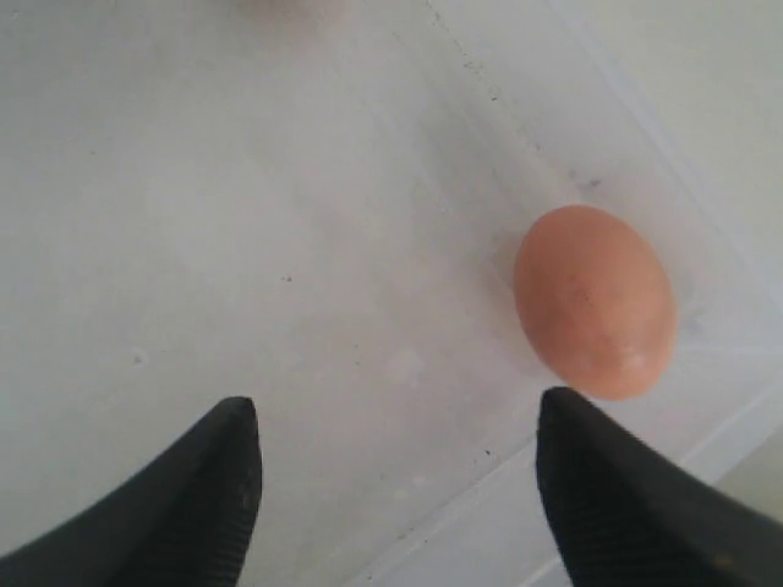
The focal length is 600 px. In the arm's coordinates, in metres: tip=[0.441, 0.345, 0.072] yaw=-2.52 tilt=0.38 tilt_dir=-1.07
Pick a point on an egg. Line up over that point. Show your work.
Egg: at (596, 300)
Spot straight below the gripper: (376, 371)
Offset right in the picture ≈ 0.057 m
Offset up in the picture ≈ 0.028 m
Picture right, in the arm's axes = (cos(yaw), sin(yaw)) = (cos(-2.52), sin(-2.52)) = (-0.813, -0.582)
Picture up, in the arm's axes = (-sin(yaw), cos(yaw)) = (0.582, -0.813)
Move = offset right · picture right + offset up · picture up = 0.057 · (-0.813, -0.582) + 0.028 · (0.582, -0.813) = (-0.030, -0.056) m
New position = tip + move = (0.441, 0.345) + (-0.030, -0.056) = (0.411, 0.289) m
Length of the move = √((-0.030)² + (-0.056)²) = 0.064 m
Already lined up (within 0.02 m)? 0.064 ≥ 0.02, so no
